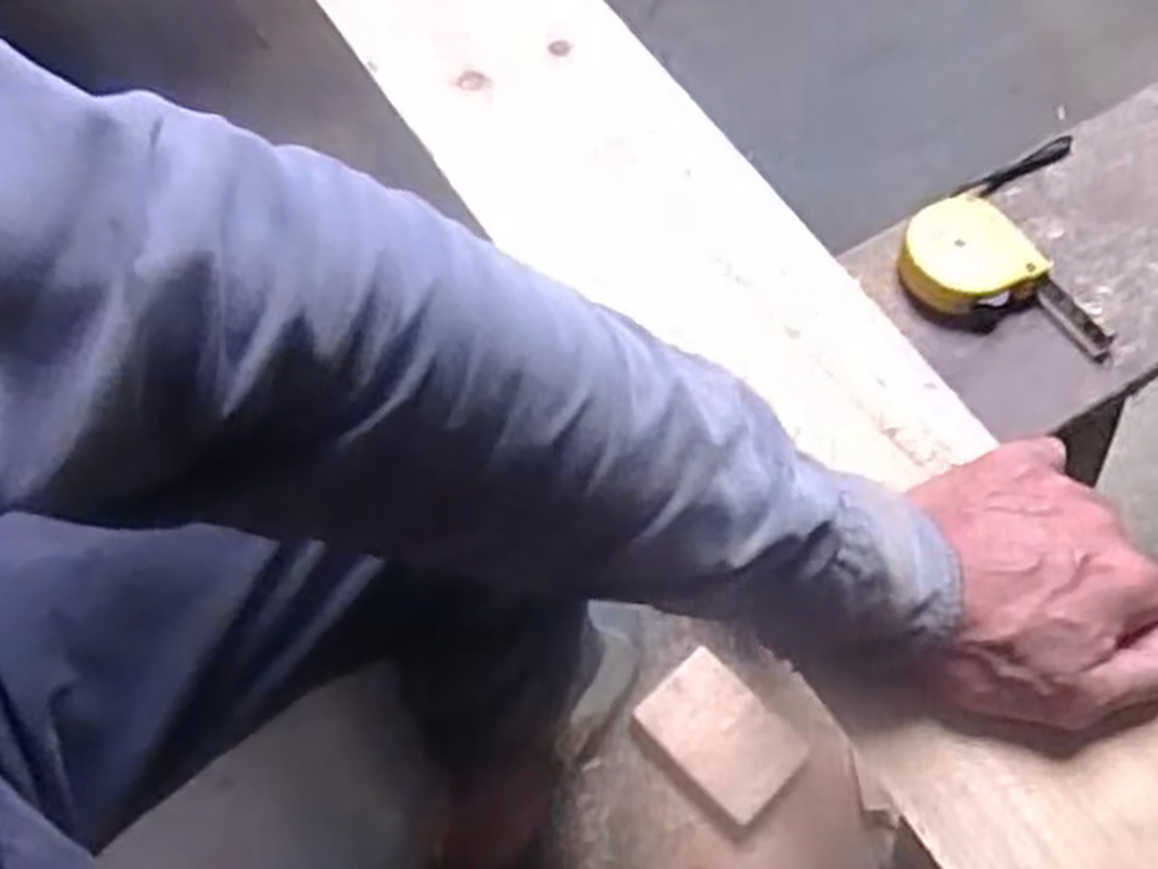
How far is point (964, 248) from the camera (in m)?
0.53
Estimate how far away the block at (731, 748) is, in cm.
89.5
